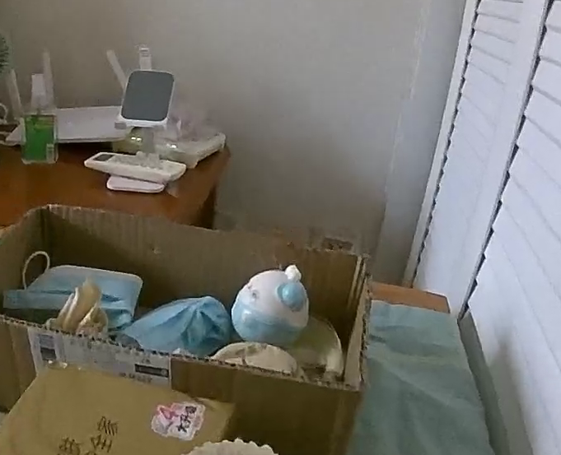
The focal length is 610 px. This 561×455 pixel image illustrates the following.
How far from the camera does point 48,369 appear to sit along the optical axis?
10.48 inches

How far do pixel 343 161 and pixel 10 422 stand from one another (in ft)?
2.74

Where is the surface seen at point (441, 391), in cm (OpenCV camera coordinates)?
(10.8, 10.5, 38.7)

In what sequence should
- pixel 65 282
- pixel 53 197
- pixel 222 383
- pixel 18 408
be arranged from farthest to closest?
pixel 53 197 > pixel 65 282 > pixel 222 383 > pixel 18 408

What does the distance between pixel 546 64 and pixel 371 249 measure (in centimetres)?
67.4

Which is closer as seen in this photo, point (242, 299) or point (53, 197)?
point (242, 299)

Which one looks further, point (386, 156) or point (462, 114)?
point (386, 156)

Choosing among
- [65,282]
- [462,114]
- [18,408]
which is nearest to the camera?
[18,408]

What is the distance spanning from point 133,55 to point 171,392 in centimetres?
81.5

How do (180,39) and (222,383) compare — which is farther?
(180,39)

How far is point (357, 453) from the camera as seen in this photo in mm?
318

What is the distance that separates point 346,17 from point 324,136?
201 millimetres

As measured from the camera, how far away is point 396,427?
0.34 meters

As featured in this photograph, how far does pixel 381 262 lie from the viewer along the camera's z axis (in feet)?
3.50

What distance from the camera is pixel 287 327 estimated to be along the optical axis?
0.36 metres

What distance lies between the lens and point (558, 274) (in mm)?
349

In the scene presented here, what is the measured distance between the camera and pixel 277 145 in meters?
1.01

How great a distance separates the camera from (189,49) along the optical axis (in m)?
0.96

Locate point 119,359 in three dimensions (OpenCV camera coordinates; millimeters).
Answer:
(-76, 61, 278)

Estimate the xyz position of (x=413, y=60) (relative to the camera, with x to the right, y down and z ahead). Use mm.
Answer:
(211, -269, 935)

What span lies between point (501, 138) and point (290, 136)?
54.0 centimetres

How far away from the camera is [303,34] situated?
3.075 feet

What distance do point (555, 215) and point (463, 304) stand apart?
0.591 ft
